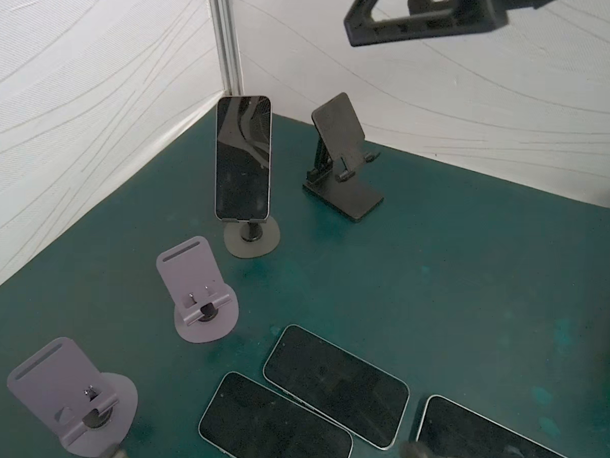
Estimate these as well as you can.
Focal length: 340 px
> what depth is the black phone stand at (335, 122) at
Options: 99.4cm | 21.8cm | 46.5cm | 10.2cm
46.5cm
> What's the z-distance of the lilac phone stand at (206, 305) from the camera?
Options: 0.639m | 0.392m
0.392m
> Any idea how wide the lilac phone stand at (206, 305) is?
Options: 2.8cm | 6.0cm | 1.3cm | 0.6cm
6.0cm
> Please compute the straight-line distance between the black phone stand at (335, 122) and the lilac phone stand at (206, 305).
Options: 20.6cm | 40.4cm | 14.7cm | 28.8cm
28.8cm
